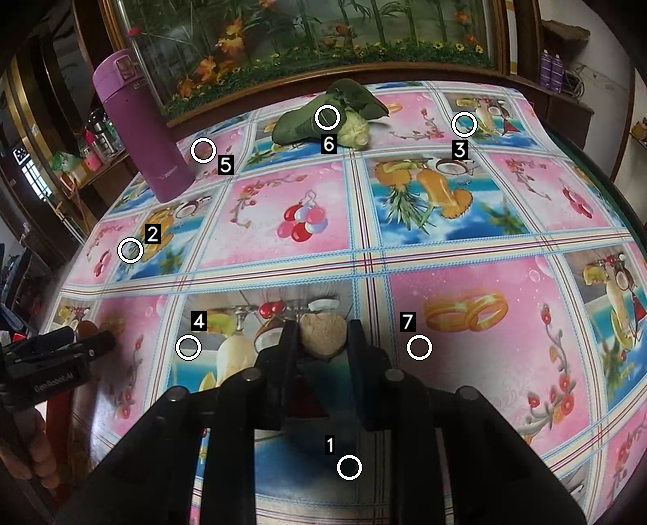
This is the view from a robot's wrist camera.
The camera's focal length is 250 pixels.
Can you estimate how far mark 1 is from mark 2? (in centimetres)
Going straight from mark 2 to mark 1 covers 30.9 centimetres.
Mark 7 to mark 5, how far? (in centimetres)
The actual distance between mark 7 and mark 5 is close to 40.8 centimetres.
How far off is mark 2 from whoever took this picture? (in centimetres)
In camera coordinates, mark 2 has a depth of 23.9 centimetres.
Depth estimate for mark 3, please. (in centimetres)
From the viewpoint of this photo, mark 3 is 25.5 centimetres away.
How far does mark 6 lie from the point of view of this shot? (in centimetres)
Mark 6 lies at roughly 23.7 centimetres from the camera.
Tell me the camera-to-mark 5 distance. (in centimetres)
Looking through the camera, mark 5 is about 34.6 centimetres away.
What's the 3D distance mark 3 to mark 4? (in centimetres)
The vector from mark 3 to mark 4 has a length of 38.9 centimetres.
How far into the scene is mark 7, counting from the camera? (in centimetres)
The z-distance from the camera to mark 7 is 11.6 centimetres.
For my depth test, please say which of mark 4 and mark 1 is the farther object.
In terms of distance to the camera, between mark 4 and mark 1 the larger belongs to mark 4.
